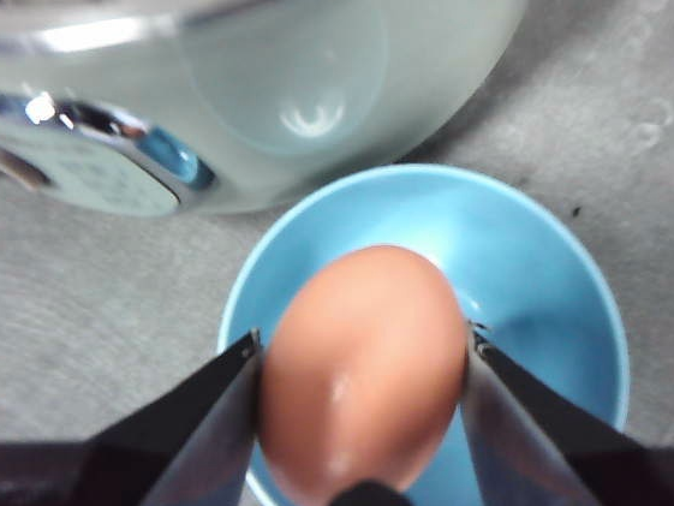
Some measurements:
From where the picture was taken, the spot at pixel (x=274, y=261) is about 17.8 cm away.
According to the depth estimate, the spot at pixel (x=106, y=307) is 23.6 cm from the camera.
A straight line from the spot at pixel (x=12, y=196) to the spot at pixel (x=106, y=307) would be 7.0 cm long.
